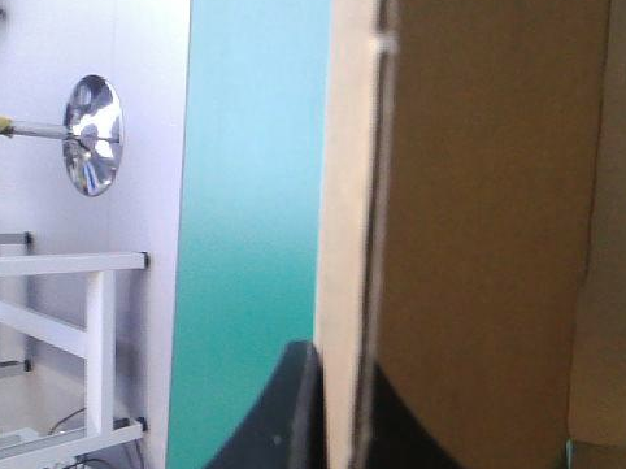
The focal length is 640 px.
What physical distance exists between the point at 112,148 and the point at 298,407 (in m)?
2.49

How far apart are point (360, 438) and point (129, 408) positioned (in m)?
2.47

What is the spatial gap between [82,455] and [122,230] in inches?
33.21

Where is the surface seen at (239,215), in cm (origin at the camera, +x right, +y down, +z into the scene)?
(-6.3, -1.7, 54.9)

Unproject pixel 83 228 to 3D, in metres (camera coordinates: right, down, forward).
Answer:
(-0.924, -0.027, 2.616)

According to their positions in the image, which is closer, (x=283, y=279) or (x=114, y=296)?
(x=283, y=279)

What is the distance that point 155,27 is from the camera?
2.24 metres

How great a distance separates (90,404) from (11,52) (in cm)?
178.8

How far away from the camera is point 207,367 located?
57.0 centimetres

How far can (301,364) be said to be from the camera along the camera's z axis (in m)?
0.10

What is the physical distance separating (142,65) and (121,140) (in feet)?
0.95

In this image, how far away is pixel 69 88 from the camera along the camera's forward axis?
2685 millimetres

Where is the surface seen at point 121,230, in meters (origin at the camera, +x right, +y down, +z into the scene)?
(-0.715, -0.015, 2.416)

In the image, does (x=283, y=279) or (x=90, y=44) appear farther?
(x=90, y=44)

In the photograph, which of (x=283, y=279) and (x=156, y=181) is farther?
(x=156, y=181)

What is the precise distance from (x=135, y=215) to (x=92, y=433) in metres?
0.77

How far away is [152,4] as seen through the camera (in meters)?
2.25

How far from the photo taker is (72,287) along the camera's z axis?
2576 millimetres

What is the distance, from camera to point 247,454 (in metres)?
0.08

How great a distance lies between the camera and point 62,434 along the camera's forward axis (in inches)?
88.83

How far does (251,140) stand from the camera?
541mm
